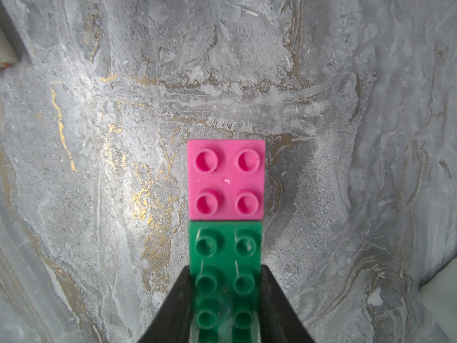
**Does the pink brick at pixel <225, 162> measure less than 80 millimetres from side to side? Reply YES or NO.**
YES

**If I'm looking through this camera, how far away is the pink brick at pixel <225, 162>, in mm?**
about 81 millimetres

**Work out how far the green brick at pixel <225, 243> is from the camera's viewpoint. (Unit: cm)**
about 8.2 centimetres

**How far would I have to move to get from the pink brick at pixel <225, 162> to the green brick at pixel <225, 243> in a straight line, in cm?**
about 3.2 centimetres

